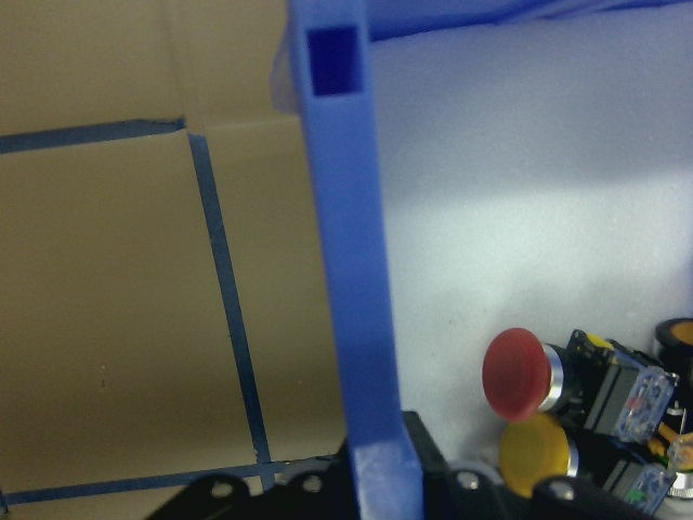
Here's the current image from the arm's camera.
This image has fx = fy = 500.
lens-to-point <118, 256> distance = 0.31 m
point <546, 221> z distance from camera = 0.29 m
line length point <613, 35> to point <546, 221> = 0.11 m
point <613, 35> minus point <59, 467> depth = -0.08 m
